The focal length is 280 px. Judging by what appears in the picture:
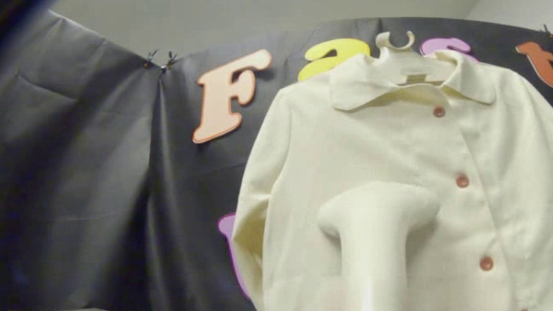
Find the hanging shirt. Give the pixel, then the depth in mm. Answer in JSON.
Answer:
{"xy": [511, 201], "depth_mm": 208}

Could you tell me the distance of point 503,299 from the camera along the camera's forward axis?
0.157 meters

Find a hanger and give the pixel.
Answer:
(395, 41)

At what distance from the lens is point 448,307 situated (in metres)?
0.176

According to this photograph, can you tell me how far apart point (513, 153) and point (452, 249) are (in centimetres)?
15.8

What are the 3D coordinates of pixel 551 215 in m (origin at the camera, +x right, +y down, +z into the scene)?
(0.284, 0.060, 0.181)

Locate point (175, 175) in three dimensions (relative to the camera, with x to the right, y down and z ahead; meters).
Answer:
(-0.309, 0.052, 0.803)

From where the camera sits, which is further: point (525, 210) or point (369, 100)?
point (369, 100)

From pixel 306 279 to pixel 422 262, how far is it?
0.363ft

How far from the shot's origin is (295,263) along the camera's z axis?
0.806ft

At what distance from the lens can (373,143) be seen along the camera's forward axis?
28.6 cm

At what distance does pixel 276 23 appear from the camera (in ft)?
6.958

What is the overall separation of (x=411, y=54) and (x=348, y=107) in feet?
0.584

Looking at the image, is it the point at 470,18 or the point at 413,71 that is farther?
the point at 470,18

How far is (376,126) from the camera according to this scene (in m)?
0.296

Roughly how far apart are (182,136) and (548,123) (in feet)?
2.922

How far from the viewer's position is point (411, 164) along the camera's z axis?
261 mm

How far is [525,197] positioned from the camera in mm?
204

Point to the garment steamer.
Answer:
(375, 278)

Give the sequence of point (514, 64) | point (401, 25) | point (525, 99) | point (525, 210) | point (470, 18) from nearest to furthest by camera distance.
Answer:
point (525, 210) → point (525, 99) → point (514, 64) → point (401, 25) → point (470, 18)
